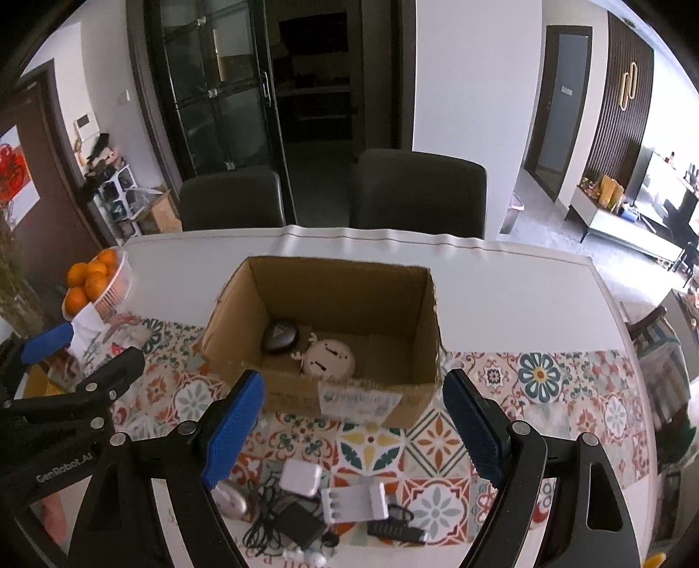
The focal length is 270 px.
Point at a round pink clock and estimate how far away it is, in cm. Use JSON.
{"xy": [329, 359], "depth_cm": 35.4}
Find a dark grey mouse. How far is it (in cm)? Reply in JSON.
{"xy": [279, 337], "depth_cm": 38.4}
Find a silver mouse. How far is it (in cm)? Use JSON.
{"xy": [231, 500], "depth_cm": 24.1}
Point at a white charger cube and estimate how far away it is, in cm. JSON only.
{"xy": [301, 476], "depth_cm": 26.7}
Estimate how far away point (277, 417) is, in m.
0.34
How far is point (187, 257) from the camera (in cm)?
58.1
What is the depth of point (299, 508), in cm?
24.4
